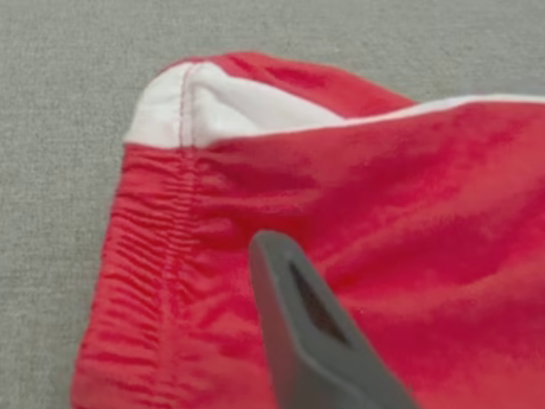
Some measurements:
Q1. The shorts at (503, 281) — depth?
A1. 14.0 centimetres, roughly.

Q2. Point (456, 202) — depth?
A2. 14.9 centimetres, roughly.

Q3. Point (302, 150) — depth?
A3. 13.8 centimetres, roughly.

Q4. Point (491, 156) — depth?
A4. 15.8 centimetres, roughly.

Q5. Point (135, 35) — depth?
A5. 28.5 centimetres, roughly.

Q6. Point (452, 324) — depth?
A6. 13.5 centimetres, roughly.

